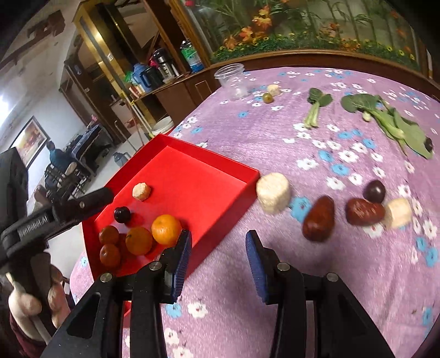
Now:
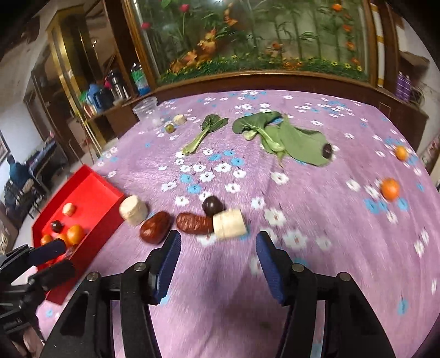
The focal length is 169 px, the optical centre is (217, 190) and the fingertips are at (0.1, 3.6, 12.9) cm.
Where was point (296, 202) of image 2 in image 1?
[425, 193]
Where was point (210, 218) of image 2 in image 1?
[379, 206]
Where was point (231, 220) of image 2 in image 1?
[404, 208]
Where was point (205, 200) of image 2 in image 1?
[370, 184]
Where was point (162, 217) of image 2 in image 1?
[330, 204]
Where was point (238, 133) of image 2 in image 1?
[352, 113]
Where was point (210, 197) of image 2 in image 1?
[375, 181]
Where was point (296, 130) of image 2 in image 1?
[401, 118]
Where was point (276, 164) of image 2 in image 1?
[401, 152]
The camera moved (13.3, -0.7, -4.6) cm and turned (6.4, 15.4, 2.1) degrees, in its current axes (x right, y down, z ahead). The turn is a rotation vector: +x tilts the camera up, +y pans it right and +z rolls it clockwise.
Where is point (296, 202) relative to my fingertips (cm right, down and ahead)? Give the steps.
Match in image 1: (425, 193)
Lens distortion: too large to triangulate
Depth by eye ≈ 19.2 cm
Right of the camera ≈ 9.7 cm
Down from the camera ≈ 1.6 cm
From the fingertips = (right, down, depth) - fingertips = (9.7, 1.6, 19.2) - (0.1, 3.6, 12.9) = (9.6, -2.0, 6.3) cm
Would closing now pinch that exact spot? no
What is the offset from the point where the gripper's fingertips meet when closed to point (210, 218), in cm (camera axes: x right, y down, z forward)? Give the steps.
Match in image 1: (379, 206)
Lens distortion: too large to triangulate
Depth by eye ≈ 18.6 cm
Right of the camera = (x - centre x) × depth / focal length = (210 - 217) × 18.6 / 169 = -0.8 cm
Down from the camera = (y - centre y) × depth / focal length = (218 - 190) × 18.6 / 169 = 3.1 cm
From the fingertips = (right, down, depth) - fingertips = (-0.8, 3.1, 18.6) - (0.1, 3.6, 12.9) = (-0.9, -0.5, 5.7) cm
Would closing now pinch that exact spot? no
